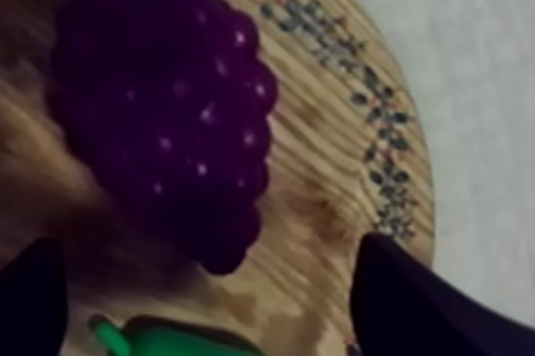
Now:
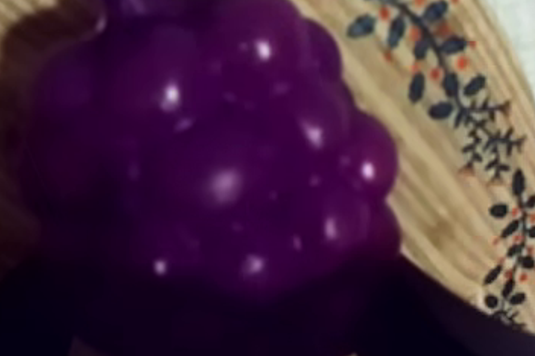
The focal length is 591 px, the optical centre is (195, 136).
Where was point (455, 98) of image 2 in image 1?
[298, 16]
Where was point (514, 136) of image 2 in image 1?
[355, 41]
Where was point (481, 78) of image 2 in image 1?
[315, 1]
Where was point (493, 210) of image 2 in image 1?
[353, 99]
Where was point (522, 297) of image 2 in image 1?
[405, 176]
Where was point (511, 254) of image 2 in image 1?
[382, 137]
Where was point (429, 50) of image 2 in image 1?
out of view
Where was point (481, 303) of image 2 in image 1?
[366, 179]
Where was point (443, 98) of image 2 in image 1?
[287, 16]
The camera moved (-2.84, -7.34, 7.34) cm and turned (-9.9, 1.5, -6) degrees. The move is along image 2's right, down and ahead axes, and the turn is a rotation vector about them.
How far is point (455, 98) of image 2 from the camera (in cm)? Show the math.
In image 1: (298, 16)
Lens distortion: too large to triangulate
Estimated depth ~ 15.0 cm
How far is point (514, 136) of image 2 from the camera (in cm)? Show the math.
In image 1: (355, 41)
Lens distortion: too large to triangulate
Estimated depth ~ 15.7 cm
